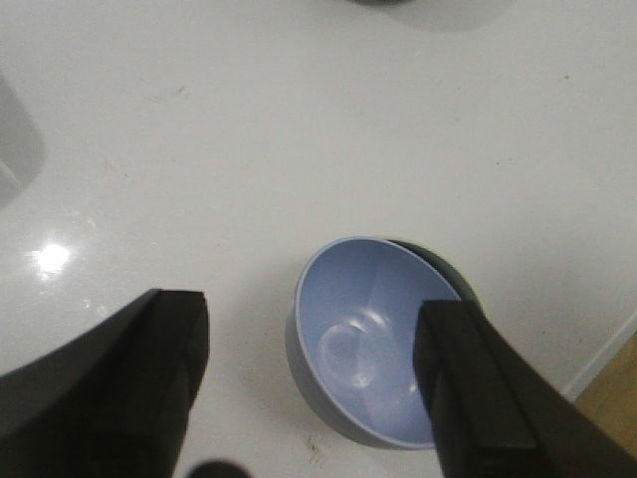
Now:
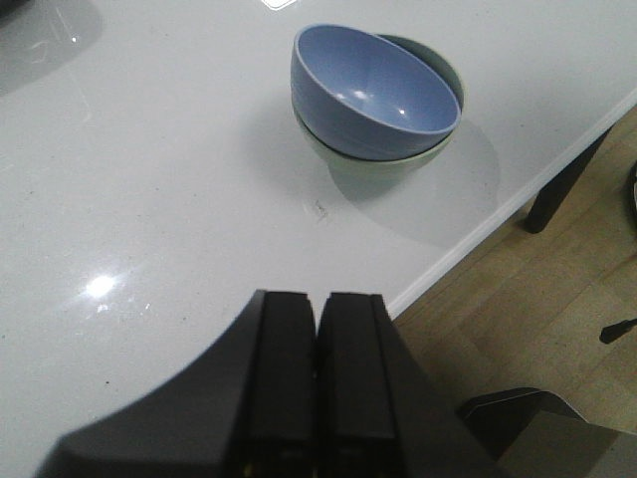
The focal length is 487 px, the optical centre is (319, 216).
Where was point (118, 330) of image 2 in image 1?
out of view
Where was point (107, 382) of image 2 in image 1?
out of view
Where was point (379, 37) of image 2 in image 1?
[394, 244]
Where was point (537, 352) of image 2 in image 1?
hidden
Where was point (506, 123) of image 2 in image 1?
[525, 327]
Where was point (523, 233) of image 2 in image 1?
hidden
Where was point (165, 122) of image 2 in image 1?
hidden
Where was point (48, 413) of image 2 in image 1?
out of view
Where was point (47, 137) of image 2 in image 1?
out of view
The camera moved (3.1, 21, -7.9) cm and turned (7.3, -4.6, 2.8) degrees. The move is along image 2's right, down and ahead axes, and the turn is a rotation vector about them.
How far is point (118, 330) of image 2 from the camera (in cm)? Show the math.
Same point in image 1: out of view, so can't triangulate
Depth ≈ 35.1 cm
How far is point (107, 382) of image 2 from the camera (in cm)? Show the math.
Same point in image 1: out of view, so can't triangulate
Depth ≈ 33.4 cm
